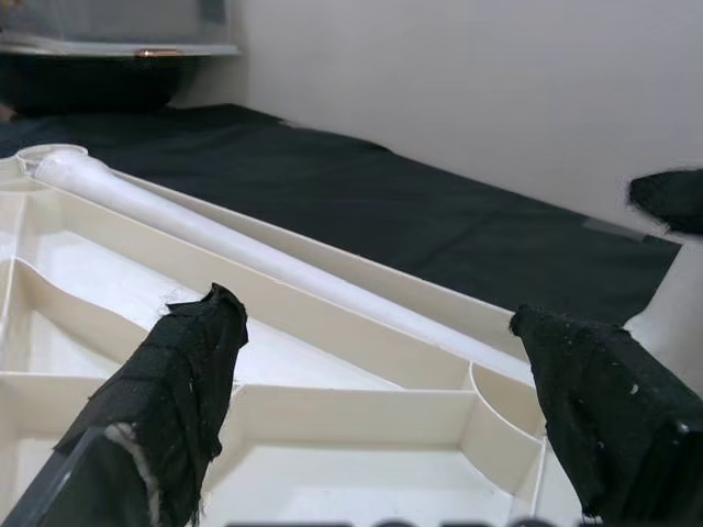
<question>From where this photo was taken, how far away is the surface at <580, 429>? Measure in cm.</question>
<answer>Approximately 7.6cm</answer>
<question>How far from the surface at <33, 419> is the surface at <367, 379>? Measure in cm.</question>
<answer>Approximately 13.6cm</answer>
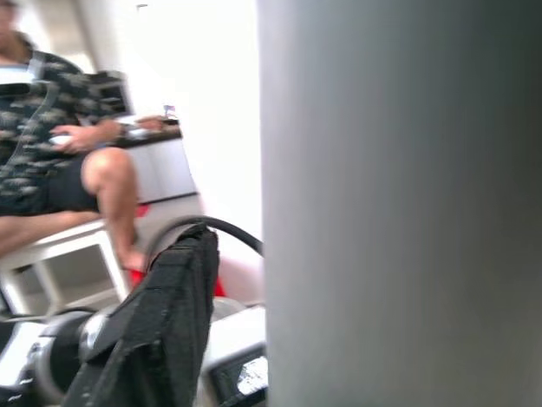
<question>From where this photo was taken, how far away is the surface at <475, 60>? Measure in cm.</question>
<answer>Approximately 5.2cm</answer>
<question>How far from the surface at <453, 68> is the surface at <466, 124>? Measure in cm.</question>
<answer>Approximately 1.7cm</answer>
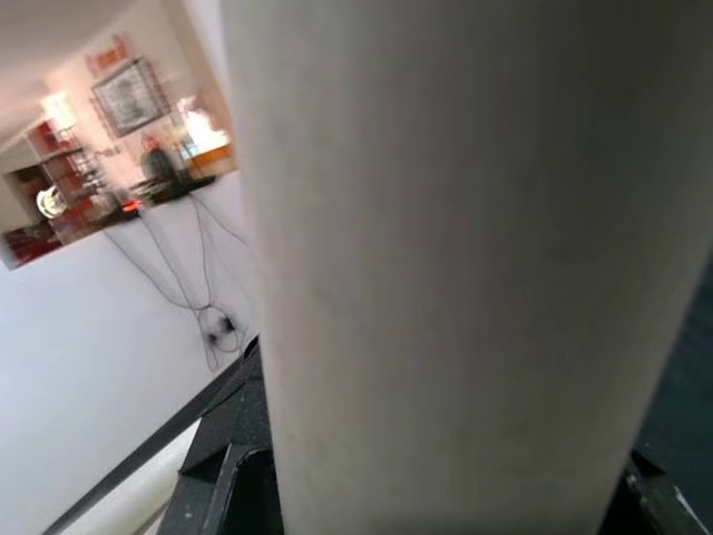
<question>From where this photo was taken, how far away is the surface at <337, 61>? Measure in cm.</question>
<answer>Approximately 4.0cm</answer>
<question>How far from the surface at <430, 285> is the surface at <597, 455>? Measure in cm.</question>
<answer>Approximately 3.4cm</answer>
